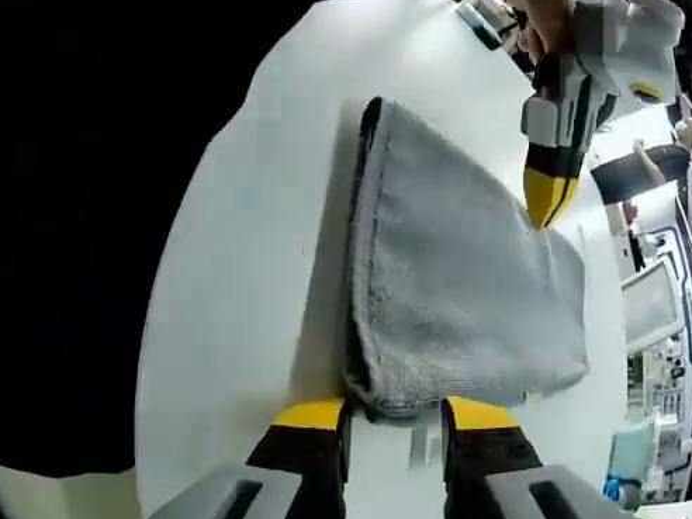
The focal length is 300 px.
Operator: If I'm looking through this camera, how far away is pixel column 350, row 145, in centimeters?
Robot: 16.6 cm
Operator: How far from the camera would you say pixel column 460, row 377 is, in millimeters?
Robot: 144 mm
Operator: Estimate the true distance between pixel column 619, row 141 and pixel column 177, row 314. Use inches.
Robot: 197.1 in
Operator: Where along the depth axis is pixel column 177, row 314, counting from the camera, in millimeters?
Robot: 99 mm
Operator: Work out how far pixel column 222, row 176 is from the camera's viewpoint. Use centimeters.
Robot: 12.1 cm
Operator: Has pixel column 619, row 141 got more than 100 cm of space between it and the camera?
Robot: Yes
